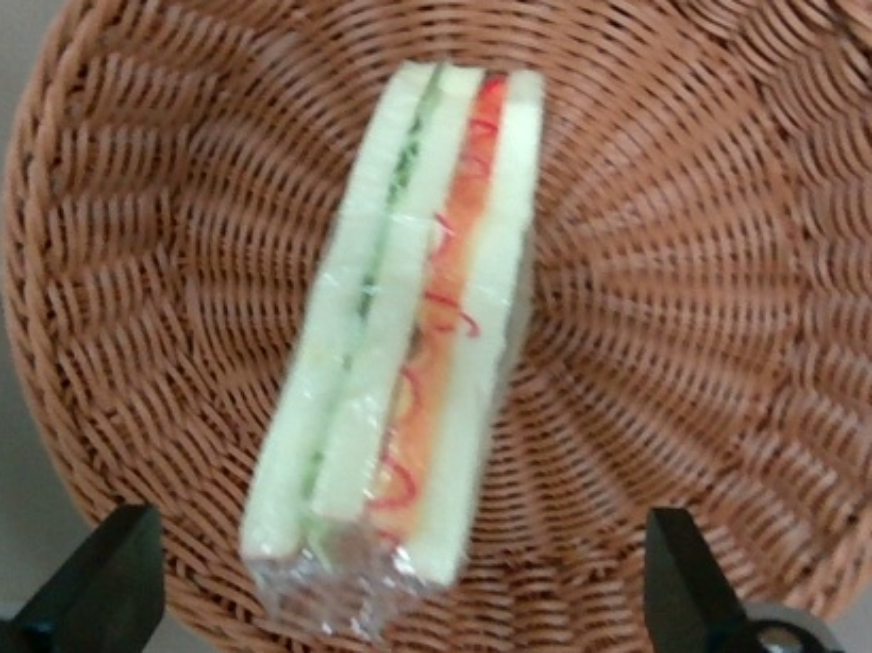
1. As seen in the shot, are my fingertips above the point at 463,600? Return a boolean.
true
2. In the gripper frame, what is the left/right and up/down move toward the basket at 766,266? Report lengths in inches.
right by 4.3 in; up by 1.2 in
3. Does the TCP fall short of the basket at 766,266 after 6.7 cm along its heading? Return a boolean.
true
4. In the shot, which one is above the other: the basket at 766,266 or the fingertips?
the basket at 766,266
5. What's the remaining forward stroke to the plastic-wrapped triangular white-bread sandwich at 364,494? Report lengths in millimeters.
19 mm
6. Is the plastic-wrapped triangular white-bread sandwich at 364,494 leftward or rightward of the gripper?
left
